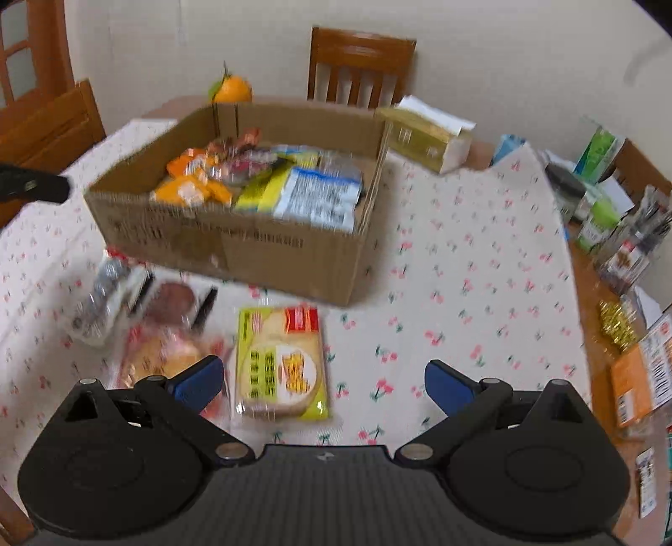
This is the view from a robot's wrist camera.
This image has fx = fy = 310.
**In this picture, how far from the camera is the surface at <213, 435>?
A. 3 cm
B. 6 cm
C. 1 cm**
B

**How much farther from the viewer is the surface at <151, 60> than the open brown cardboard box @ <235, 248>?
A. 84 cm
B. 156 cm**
A

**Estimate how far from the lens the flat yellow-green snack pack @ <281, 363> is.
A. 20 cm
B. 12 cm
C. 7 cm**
A

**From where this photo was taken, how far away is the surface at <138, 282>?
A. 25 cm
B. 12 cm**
A

